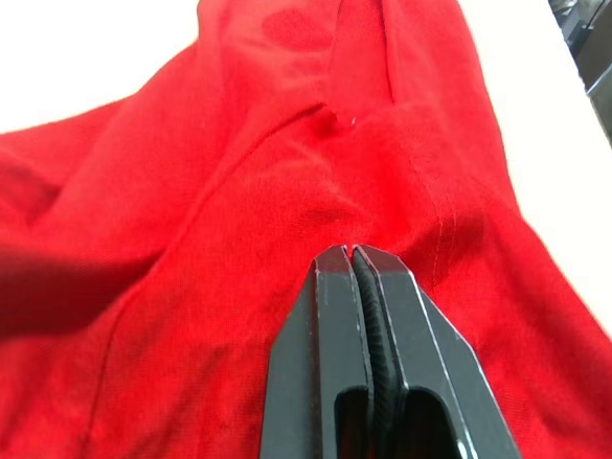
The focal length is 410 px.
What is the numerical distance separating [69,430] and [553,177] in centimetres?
20.0

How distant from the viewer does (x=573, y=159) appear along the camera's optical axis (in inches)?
7.72

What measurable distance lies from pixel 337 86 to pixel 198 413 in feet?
0.436

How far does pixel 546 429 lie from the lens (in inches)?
3.75

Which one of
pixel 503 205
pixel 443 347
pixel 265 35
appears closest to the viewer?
pixel 443 347

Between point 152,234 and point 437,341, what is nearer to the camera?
point 437,341

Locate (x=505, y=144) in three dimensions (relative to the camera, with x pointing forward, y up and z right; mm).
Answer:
(192, 40, 94)

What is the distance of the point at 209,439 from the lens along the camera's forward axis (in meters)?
0.083

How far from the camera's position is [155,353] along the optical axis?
93 millimetres

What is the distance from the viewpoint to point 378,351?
64mm

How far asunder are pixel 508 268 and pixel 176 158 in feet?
0.340

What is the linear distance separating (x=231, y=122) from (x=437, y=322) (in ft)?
0.334

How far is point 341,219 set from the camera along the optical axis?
0.110 metres

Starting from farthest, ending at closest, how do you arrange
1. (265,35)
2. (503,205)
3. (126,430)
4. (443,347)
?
(265,35), (503,205), (126,430), (443,347)

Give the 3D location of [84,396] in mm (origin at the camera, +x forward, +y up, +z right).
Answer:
(92, -37, -50)

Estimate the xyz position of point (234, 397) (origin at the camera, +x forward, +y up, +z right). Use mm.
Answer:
(86, -35, -15)

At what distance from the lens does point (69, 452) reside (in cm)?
8.6

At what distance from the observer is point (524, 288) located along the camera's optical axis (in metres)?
0.112

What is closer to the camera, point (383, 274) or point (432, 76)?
point (383, 274)

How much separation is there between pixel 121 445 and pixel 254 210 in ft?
0.197

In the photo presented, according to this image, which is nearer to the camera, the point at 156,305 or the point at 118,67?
the point at 156,305

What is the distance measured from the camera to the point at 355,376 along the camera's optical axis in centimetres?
5.8
